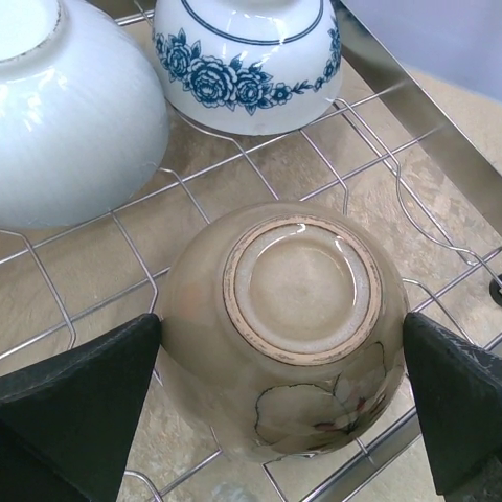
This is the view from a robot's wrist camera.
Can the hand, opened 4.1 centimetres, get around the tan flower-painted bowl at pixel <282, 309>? no
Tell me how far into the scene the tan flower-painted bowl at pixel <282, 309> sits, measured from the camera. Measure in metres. 0.129 metres
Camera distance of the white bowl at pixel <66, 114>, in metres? 0.159 metres
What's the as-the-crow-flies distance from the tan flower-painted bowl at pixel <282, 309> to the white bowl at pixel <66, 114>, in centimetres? 11.8 centimetres
